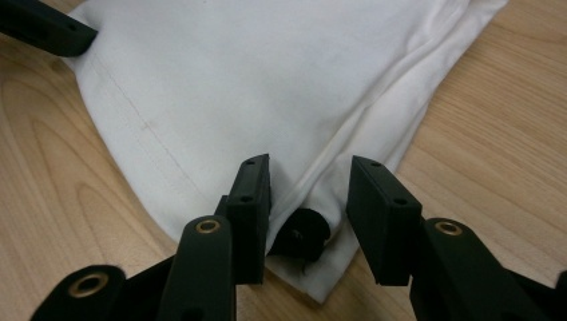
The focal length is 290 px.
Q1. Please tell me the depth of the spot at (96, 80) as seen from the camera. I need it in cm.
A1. 13.5 cm

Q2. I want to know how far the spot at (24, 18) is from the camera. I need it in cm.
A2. 12.5 cm

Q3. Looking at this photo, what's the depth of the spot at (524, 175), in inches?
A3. 4.7 in

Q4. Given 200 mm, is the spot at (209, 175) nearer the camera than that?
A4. Yes

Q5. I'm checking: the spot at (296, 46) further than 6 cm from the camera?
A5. Yes

